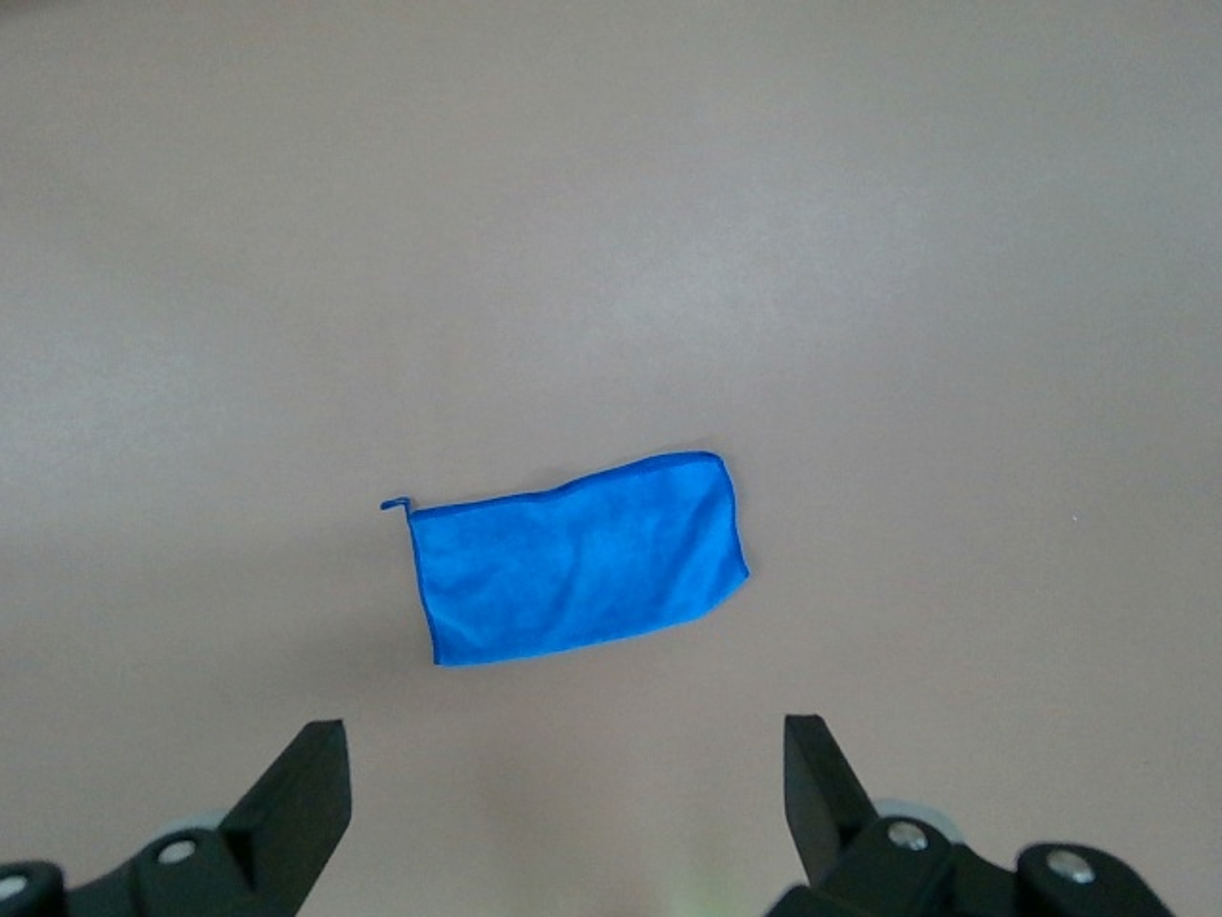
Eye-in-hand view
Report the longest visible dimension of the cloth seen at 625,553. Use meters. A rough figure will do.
0.29 meters
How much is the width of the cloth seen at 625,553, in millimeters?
144 millimeters
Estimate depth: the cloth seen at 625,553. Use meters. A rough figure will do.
0.66 meters
